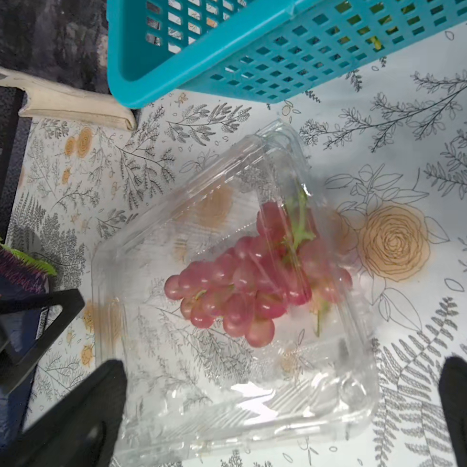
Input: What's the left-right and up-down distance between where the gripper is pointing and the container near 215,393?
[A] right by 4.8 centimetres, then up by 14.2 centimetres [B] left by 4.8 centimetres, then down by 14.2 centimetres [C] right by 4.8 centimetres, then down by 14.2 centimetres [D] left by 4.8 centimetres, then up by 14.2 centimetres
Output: B
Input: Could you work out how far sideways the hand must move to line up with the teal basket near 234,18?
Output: left by 1.8 centimetres
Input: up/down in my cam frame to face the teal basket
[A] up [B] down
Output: A
